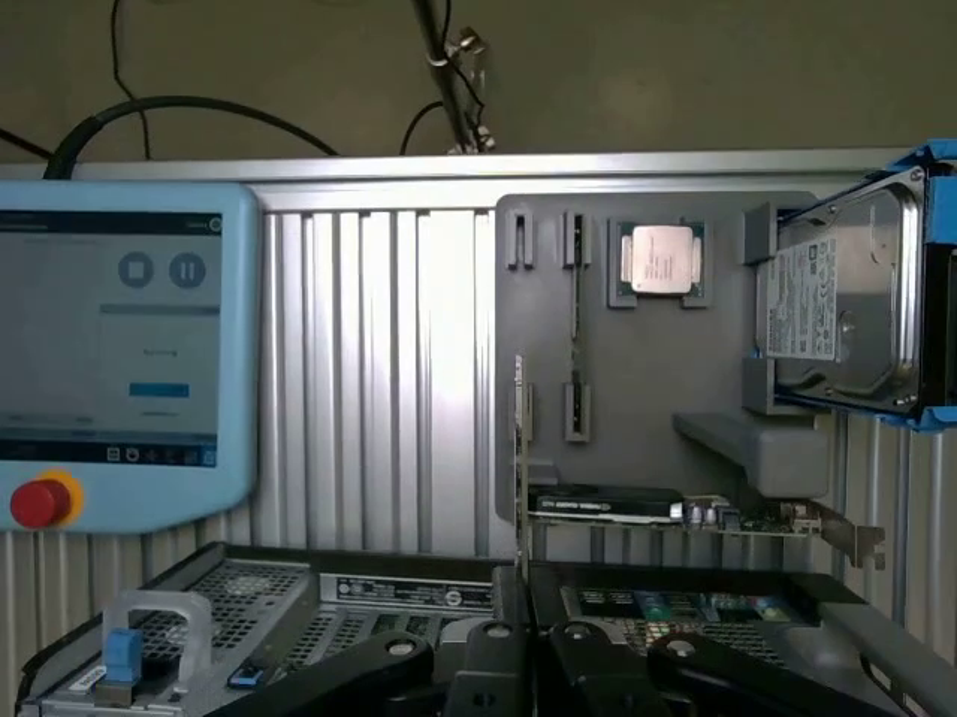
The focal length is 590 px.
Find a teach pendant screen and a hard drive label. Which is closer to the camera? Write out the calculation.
Teach pendant screen: pixel (114, 321), depth ≈ 38.0 cm
Hard drive label: pixel (815, 306), depth ≈ 30.1 cm
Compare the depths: 30.1 < 38.0
Closer to the camera: hard drive label
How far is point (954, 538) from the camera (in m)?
0.386
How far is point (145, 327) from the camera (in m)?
0.379
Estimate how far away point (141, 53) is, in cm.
128.4
